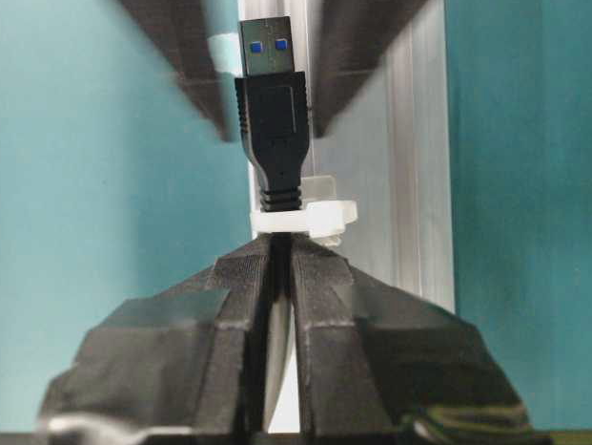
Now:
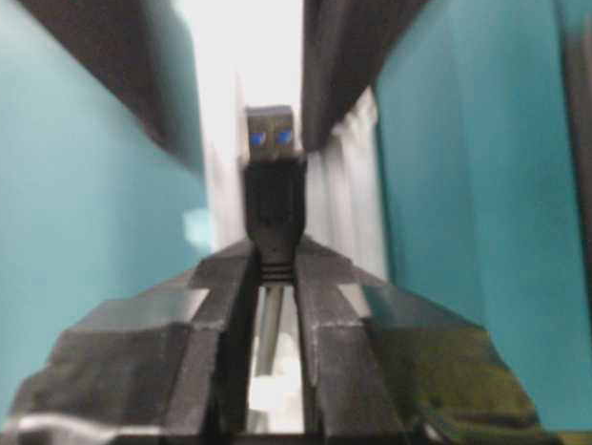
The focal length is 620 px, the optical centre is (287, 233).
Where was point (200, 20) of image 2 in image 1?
out of view
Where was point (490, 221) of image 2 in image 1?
[565, 65]
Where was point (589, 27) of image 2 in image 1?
out of view
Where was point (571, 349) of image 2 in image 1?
out of view
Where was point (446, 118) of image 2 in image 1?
out of view
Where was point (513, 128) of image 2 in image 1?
out of view
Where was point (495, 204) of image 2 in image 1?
[572, 46]
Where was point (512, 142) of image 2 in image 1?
out of view
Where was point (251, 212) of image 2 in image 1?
moved
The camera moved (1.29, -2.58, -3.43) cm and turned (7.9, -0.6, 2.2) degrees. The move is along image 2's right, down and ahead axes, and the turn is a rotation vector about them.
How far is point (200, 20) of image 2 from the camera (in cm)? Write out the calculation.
In image 1: out of view, so can't triangulate
Depth by eye ≈ 22.0 cm
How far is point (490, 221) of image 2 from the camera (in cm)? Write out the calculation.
In image 1: (565, 65)
Lens distortion: small
With the camera's turn undone = (565, 65) rotated by (-7.9, 0.6, -2.2) degrees = (560, 143)
Parallax in y = 143 - 221 = -78 px
Pixels from centre = 143 - 233 = -90 px
Depth = (focal length × move down - pixels from centre × move ahead) / parallax = (620 × (-2.58) - (-90) × (-3.43)) / (-78) = (-1599.6 - 308.7) / (-78) = -1908.3 / (-78) = 24.5 cm
